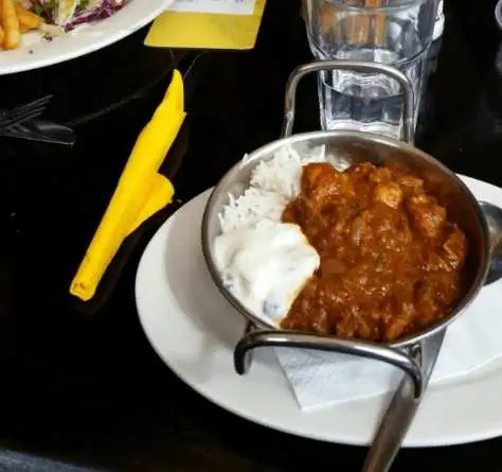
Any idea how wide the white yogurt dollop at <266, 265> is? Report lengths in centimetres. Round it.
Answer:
5 centimetres
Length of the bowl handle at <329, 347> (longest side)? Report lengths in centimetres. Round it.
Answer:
9 centimetres
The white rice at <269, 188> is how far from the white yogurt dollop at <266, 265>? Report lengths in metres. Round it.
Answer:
0.08 metres
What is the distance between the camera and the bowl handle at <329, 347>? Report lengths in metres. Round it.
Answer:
0.75 metres
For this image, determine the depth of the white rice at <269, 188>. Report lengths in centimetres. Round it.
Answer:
88 centimetres
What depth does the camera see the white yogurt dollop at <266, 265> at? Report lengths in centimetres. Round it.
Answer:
82 centimetres
